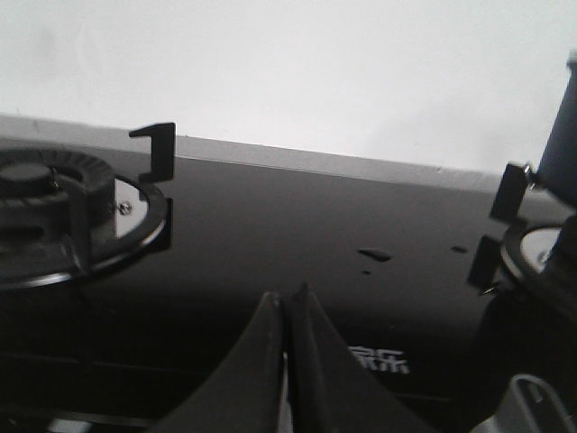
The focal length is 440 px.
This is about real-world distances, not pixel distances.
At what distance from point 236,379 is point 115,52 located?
512 millimetres

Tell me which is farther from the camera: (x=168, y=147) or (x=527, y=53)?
(x=527, y=53)

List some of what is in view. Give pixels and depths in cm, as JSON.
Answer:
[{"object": "pot", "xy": [563, 145], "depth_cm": 28.8}]

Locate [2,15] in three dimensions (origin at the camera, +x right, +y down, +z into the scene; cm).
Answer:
(-31.5, -20.1, 49.2)

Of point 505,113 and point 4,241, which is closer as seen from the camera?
point 4,241

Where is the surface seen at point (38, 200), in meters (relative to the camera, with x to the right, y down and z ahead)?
(-0.145, 0.001, 0.260)

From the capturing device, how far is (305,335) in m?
0.089

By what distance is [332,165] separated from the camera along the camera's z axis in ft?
1.697

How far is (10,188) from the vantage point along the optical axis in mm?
279

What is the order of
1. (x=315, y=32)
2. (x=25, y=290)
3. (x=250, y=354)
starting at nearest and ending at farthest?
(x=250, y=354)
(x=25, y=290)
(x=315, y=32)

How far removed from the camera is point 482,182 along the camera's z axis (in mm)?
544

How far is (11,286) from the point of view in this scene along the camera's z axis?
241 mm

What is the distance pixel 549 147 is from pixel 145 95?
16.52 inches

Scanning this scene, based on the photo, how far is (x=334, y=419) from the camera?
0.207ft

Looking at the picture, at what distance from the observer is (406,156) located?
1.837ft

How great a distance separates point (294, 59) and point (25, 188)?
32.8 cm

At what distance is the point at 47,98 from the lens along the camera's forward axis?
52.7 cm

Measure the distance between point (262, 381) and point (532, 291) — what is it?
286mm
